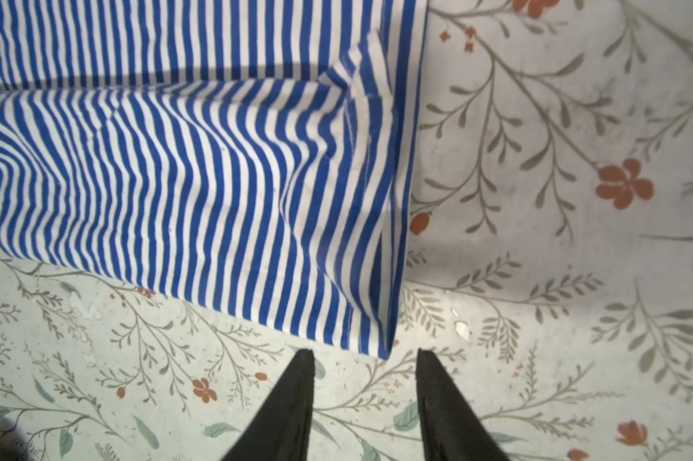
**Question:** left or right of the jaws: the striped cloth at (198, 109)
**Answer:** Left

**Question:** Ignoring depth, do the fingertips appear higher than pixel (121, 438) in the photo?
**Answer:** Yes

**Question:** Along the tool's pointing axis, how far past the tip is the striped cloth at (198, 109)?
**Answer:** 8 cm

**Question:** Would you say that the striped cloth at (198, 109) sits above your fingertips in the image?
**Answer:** Yes

